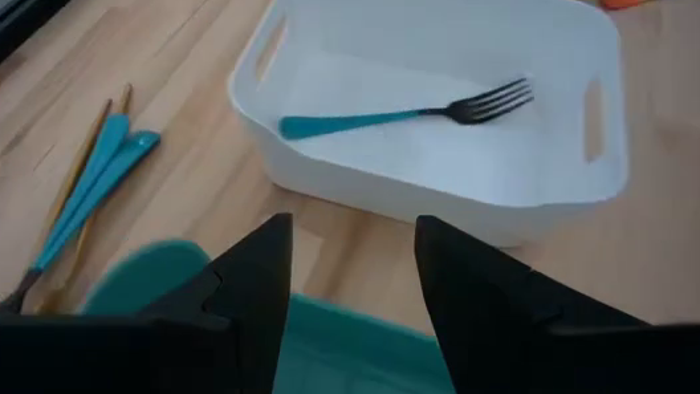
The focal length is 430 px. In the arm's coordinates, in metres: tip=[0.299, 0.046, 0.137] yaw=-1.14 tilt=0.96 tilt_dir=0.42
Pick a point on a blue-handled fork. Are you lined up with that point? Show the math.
Blue-handled fork: pixel (406, 116)
Spot straight below the gripper: (339, 344)
Gap right in the picture ≈ 0.050 m
Gap up in the picture ≈ 0.151 m
Picture right, in the arm's axes = (cos(yaw), sin(yaw)) = (cos(-1.14), sin(-1.14)) = (0.418, -0.909)
Picture up, in the arm's axes = (-sin(yaw), cos(yaw)) = (0.909, 0.418)
Move = gap right * picture right + gap up * picture up = 0.050 * (0.418, -0.909) + 0.151 * (0.909, 0.418) = (0.158, 0.018) m
New position = tip + move = (0.299, 0.046) + (0.158, 0.018) = (0.457, 0.064) m
Distance to move = sqrt(0.158^2 + 0.018^2) = 0.159 m
Lined up (within 0.02 m)? 0.159 >= 0.02, so no
